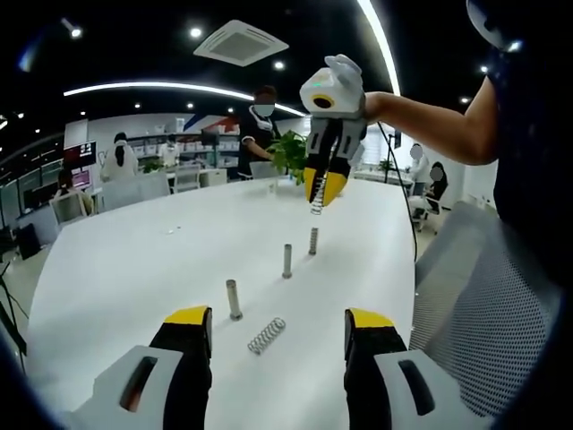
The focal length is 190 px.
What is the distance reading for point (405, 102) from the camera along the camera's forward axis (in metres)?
0.224

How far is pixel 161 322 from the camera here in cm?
18.6

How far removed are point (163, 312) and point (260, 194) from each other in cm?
79.7

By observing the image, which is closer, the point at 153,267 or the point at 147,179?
the point at 153,267

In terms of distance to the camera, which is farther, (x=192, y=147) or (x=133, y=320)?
(x=192, y=147)

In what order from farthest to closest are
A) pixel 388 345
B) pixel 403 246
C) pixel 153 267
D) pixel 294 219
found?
1. pixel 294 219
2. pixel 403 246
3. pixel 153 267
4. pixel 388 345

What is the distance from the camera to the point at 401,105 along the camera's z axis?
0.226 meters

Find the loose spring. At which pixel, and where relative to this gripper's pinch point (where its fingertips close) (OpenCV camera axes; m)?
[267, 335], offset (-0.023, 0.073, 0.078)

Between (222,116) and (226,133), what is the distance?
92.3 cm

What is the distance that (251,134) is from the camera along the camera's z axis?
1.540m

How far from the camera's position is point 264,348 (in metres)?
0.175

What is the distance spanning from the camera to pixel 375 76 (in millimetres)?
2652

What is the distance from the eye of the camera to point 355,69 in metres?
0.155

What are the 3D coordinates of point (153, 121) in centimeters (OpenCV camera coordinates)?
(-328.0, -255.6, 344.0)

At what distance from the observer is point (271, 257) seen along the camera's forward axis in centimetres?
37.0

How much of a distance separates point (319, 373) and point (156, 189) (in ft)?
4.133

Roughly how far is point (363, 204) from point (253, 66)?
3787 mm

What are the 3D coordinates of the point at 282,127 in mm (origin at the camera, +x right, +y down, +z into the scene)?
(-36, -2940, 5353)
